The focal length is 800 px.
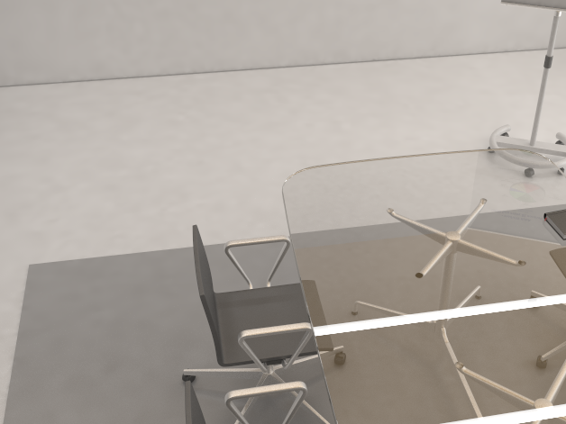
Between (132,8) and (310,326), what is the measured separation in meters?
3.51

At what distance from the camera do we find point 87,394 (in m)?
3.60

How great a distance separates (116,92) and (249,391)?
3599 mm

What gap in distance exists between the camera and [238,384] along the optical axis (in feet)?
11.9

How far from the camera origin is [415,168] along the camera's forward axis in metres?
3.71

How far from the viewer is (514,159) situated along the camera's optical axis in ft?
12.4

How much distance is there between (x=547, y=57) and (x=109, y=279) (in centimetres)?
282

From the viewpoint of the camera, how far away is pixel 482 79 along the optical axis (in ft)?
19.7

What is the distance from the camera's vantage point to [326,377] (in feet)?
8.88

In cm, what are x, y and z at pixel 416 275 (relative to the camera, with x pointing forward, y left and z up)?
(311, -52, -25)

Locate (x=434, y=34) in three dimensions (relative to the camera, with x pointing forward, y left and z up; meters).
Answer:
(6.21, -1.20, 1.41)

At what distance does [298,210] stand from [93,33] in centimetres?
302

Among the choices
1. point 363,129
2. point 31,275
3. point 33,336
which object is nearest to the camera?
point 33,336

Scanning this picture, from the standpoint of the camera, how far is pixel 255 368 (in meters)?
3.54

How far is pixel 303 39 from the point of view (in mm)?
6066

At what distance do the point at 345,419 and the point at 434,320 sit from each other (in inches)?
22.0

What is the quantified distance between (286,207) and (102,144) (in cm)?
220

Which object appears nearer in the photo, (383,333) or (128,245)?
(383,333)

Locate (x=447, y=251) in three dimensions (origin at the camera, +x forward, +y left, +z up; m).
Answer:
(3.23, -0.67, -0.16)

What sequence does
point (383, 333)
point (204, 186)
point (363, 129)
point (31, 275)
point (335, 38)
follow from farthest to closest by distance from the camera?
point (335, 38) → point (363, 129) → point (204, 186) → point (31, 275) → point (383, 333)

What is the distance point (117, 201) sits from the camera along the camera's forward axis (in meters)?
4.77

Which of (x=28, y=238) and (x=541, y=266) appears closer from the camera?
(x=541, y=266)

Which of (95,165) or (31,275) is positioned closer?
(31,275)
